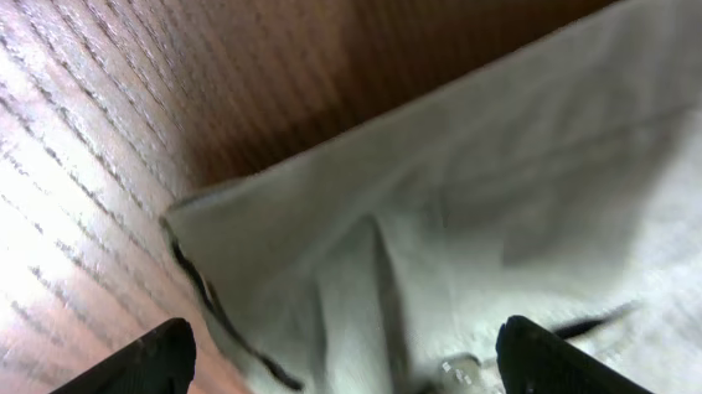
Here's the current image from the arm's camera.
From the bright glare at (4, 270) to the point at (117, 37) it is 6 cm.
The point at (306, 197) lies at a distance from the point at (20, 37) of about 7 cm.
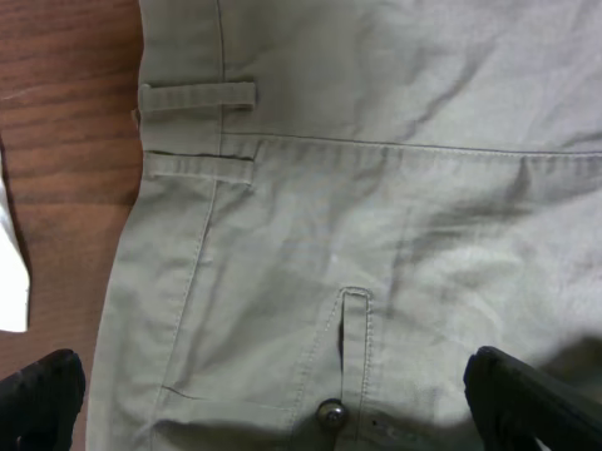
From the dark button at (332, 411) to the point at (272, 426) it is 3 cm.
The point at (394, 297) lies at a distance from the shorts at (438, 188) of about 6 cm.
